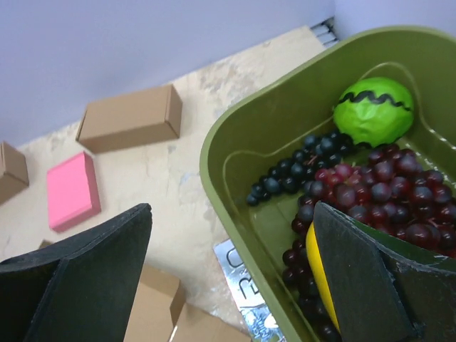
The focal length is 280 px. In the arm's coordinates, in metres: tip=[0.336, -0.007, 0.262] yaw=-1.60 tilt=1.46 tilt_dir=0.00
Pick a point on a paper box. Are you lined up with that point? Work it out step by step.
Paper box: pixel (73, 199)
Going straight down, the gripper lands at: (280, 284)
Offset right in the picture: about -0.336 m
Offset up in the picture: about 0.155 m
Picture right, in the arm's axes = (cos(yaw), sin(yaw)) = (cos(-1.60), sin(-1.60)) = (-0.029, -1.000)
Picture up, in the arm's axes = (-sin(yaw), cos(yaw)) = (1.000, -0.029)
Move = offset right * picture right + offset up * picture up = -0.336 * (-0.029, -1.000) + 0.155 * (1.000, -0.029) = (0.165, 0.332) m
Goal = tip + move = (0.336, -0.007) + (0.165, 0.332) = (0.501, 0.325) m
Distance to move = sqrt(0.165^2 + 0.332^2) = 0.371 m
Lined up (within 0.02 m)? 0.371 >= 0.02, so no
